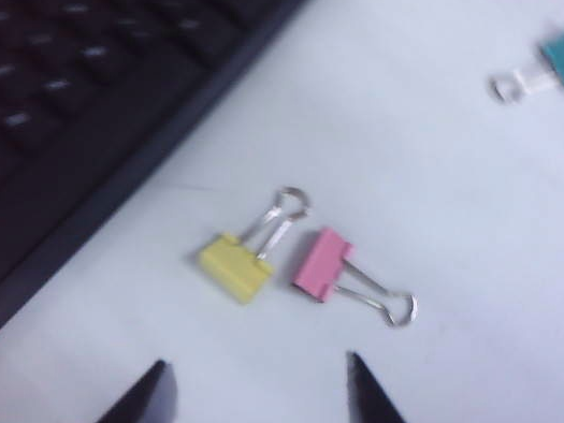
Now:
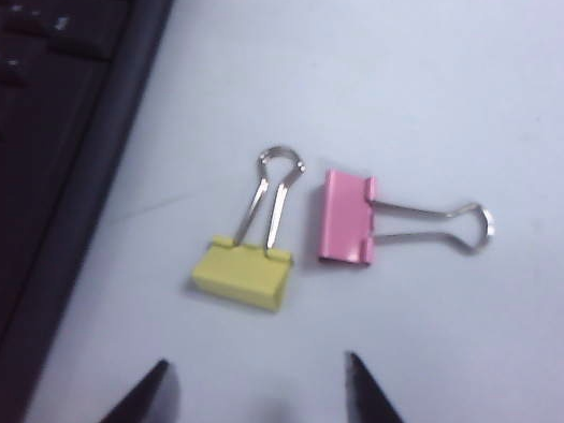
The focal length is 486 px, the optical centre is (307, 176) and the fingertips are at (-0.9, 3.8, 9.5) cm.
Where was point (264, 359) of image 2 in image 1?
[222, 334]
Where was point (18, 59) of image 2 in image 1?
[147, 33]
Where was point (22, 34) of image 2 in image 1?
[157, 15]
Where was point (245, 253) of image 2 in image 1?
[241, 254]
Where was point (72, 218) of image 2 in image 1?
[131, 173]
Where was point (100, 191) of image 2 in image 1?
[158, 160]
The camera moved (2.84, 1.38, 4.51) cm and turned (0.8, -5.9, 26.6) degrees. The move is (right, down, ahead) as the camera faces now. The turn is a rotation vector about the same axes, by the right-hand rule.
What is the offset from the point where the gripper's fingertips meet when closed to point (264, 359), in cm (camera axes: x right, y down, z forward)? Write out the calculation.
Match in image 1: (222, 334)
Lens distortion: small
Corrected for the turn = (222, 334) rotated by (-0.8, 5.9, -26.6) degrees = (352, 351)
Shift in x = 352 - 264 = 88 px
Pixels from centre = 352 - 307 = 45 px
Depth = (focal length * move right - pixels from centre * move ahead) / shift = (486 * 2.84 - 45 * 4.51) / 88 = (1380.24 - 202.95) / 88 = 1177.29 / 88 = 13.4 cm
Right of the camera = (x - centre x) * depth / focal length = (264 - 307) * 13.4 / 486 = -1.2 cm
Down from the camera = (y - centre y) * depth / focal length = (359 - 176) * 13.4 / 486 = 5.0 cm
From the fingertips = (right, down, depth) - fingertips = (-1.2, 5.0, 13.4) - (-0.9, 3.8, 9.5) = (-0.3, 1.2, 3.9) cm
Between the fingers? no
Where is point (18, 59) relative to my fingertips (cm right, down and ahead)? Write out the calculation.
Match in image 1: (147, 33)
Lens distortion: small
Corrected for the turn = (147, 33) rotated by (-0.8, 5.9, -26.6) degrees = (156, 117)
Shift in x = 156 - 18 = 138 px
Pixels from centre = 156 - 307 = -151 px
Depth = (focal length * move right - pixels from centre * move ahead) / shift = (486 * 2.84 - (-151) * 4.51) / 138 = (1380.24 - (-681.01)) / 138 = 2061.25 / 138 = 14.9 cm
Right of the camera = (x - centre x) * depth / focal length = (18 - 307) * 14.9 / 486 = -8.9 cm
Down from the camera = (y - centre y) * depth / focal length = (59 - 176) * 14.9 / 486 = -3.6 cm
From the fingertips = (right, down, depth) - fingertips = (-8.9, -3.6, 14.9) - (-0.9, 3.8, 9.5) = (-8.0, -7.4, 5.4) cm
Between the fingers? no
